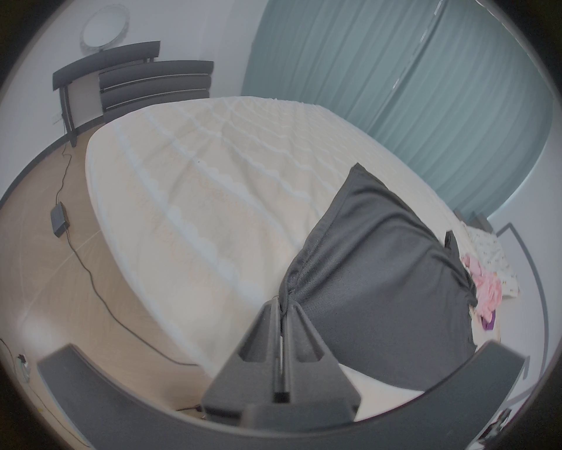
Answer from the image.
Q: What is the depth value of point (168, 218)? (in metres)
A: Looks like 0.137 metres.
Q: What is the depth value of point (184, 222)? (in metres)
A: Looks like 0.141 metres.
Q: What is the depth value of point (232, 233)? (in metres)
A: Looks like 0.152 metres.
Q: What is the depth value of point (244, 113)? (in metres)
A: Looks like 0.377 metres.
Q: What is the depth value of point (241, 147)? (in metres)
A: Looks like 0.256 metres.
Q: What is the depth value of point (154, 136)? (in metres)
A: Looks like 0.199 metres.
